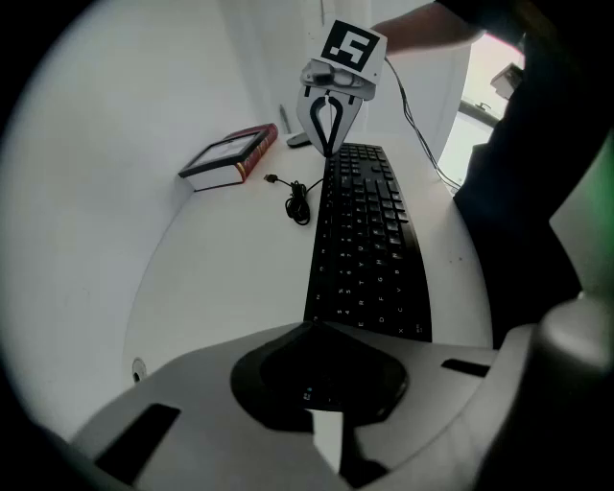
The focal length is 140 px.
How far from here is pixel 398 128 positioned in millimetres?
625

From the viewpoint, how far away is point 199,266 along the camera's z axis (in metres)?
0.195

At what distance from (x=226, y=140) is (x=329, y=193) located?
351 millimetres

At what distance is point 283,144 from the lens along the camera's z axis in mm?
363

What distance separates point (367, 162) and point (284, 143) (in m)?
0.266

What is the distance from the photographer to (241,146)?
0.269m

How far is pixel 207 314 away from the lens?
0.158m

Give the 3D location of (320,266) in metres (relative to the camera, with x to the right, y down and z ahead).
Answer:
(0.012, 0.019, 0.150)

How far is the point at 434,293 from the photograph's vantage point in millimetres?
136

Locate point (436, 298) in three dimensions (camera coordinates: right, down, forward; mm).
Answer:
(149, 60, 133)

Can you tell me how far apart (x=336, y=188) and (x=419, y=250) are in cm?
14.2

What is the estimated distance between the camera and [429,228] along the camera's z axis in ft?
0.580

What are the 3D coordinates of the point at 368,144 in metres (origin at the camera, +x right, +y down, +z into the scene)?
(0.154, -0.269, 0.312)

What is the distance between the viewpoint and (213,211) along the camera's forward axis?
0.254 meters

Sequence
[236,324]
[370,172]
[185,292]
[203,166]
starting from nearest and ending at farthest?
[236,324]
[185,292]
[370,172]
[203,166]

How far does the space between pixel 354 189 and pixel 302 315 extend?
0.186 meters

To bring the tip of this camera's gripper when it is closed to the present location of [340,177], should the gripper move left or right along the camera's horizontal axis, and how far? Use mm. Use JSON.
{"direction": "right", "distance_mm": 42}

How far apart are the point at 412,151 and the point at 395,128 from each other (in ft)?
2.065

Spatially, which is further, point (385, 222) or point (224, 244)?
point (224, 244)

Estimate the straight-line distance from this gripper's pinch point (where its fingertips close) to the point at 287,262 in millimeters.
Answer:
87

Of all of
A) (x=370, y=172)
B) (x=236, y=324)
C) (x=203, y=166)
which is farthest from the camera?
(x=203, y=166)

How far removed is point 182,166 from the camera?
0.890ft

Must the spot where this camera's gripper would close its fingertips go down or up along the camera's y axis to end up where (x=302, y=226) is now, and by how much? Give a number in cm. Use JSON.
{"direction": "up", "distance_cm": 8.4}

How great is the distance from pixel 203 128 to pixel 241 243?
0.411m

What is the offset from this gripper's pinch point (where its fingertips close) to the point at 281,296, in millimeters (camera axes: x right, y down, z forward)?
(-40, 3, 51)

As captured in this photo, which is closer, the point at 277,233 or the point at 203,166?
the point at 277,233

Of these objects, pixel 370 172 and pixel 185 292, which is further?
pixel 370 172
